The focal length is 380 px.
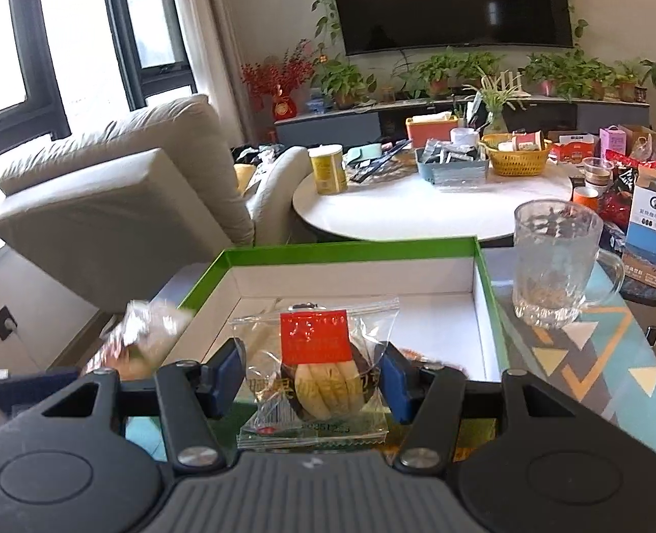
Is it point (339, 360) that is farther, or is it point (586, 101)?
point (586, 101)

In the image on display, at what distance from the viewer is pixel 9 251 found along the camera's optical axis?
2.970 ft

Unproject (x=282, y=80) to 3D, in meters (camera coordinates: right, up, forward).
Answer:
(-0.284, 1.210, 2.244)

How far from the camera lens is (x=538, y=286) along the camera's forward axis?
29.9 centimetres

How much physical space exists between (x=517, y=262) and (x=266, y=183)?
69.7 centimetres

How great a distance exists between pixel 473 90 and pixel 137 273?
2191 mm

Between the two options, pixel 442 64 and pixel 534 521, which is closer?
pixel 534 521

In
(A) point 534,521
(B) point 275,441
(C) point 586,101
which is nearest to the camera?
(A) point 534,521

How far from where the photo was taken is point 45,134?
109.2cm

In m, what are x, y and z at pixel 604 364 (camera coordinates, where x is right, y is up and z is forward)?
(0.240, -0.086, 0.256)

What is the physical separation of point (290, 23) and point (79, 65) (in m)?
1.401

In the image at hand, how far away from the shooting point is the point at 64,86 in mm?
1205

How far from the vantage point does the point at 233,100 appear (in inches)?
85.98

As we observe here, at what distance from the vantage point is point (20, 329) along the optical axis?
3.027 ft

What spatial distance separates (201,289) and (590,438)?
1.177ft

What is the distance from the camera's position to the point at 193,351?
345mm

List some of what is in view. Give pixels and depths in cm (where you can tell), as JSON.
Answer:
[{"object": "beige sofa", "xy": [128, 193], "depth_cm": 51.3}, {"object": "patterned cloth", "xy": [611, 351], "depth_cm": 26.4}, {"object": "glass mug", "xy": [553, 265]}, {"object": "yellow can", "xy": [327, 170], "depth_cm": 94.4}, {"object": "round white table", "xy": [408, 214], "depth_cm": 78.4}, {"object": "yellow basket", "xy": [515, 158], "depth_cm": 84.3}]

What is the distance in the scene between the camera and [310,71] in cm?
222.1
